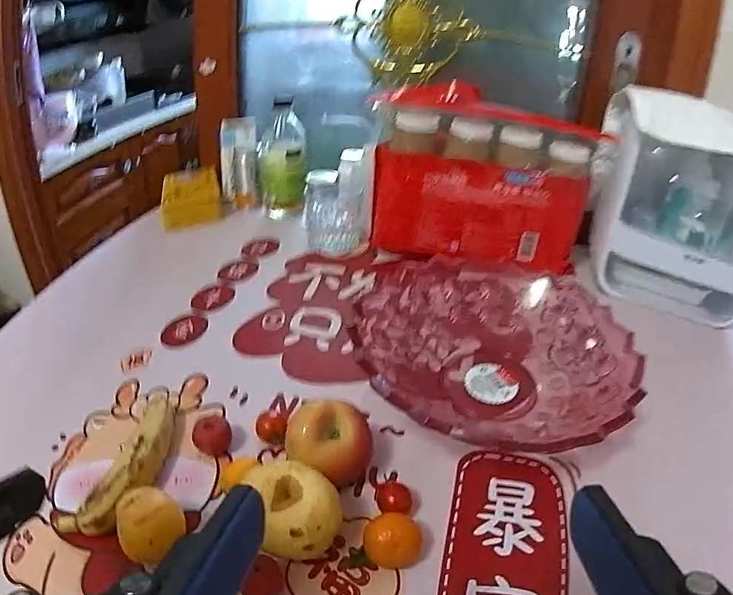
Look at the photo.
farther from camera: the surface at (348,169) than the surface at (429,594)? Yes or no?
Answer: yes
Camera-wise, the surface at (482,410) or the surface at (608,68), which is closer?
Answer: the surface at (482,410)
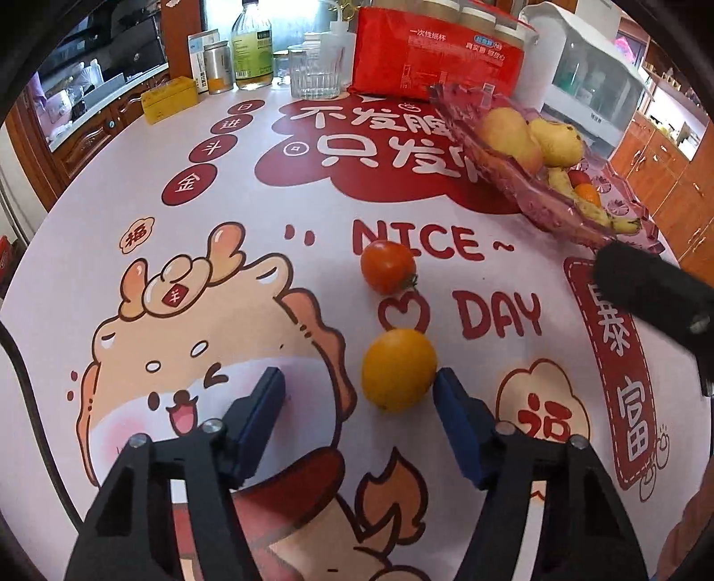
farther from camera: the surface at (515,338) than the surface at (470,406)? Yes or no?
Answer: yes
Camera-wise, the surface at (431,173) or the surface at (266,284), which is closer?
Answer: the surface at (266,284)
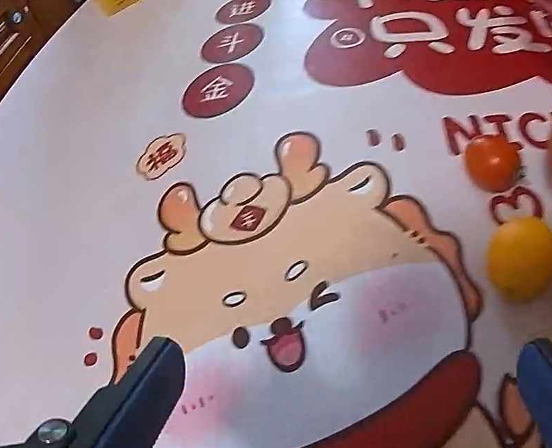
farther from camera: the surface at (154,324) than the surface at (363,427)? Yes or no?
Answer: yes
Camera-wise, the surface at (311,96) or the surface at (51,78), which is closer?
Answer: the surface at (311,96)
